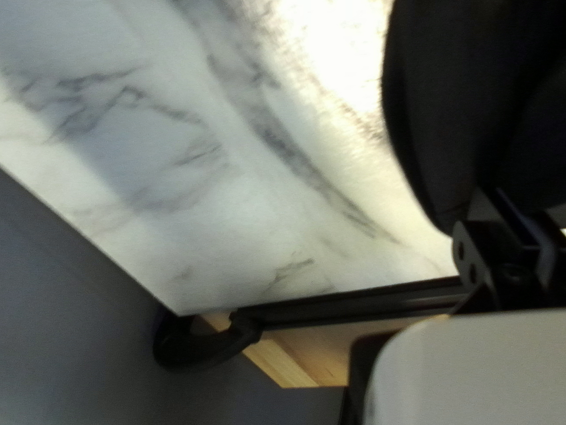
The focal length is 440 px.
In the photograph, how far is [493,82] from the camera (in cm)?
15.8

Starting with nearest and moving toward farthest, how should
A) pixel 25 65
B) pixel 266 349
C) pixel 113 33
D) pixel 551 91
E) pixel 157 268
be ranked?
pixel 551 91 → pixel 113 33 → pixel 25 65 → pixel 157 268 → pixel 266 349

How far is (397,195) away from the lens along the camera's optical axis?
23.8 cm

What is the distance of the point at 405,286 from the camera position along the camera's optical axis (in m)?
0.292

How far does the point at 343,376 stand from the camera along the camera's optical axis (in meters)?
0.430

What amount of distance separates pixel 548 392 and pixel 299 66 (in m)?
0.167

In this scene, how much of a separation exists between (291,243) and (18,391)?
0.695ft

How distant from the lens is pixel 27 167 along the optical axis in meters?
0.294

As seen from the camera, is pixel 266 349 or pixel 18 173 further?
pixel 266 349

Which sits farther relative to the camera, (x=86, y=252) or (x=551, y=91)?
(x=86, y=252)

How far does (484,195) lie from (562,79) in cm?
5.8

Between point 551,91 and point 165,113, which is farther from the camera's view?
point 165,113

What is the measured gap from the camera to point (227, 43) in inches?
7.80

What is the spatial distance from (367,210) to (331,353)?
20.2 centimetres

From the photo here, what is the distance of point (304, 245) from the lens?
0.286 metres

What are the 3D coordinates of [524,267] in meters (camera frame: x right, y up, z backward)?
(0.062, -0.014, -0.109)

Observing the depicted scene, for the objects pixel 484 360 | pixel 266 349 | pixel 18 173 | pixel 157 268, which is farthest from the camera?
pixel 266 349

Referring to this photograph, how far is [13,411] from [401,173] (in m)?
0.297

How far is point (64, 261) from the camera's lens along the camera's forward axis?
35.3cm

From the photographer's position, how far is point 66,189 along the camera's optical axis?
11.89 inches

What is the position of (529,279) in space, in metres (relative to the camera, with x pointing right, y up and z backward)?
(0.060, -0.016, -0.104)

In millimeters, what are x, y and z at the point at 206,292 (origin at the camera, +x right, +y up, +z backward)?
(-61, -64, -358)

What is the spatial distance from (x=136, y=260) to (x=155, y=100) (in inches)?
6.12
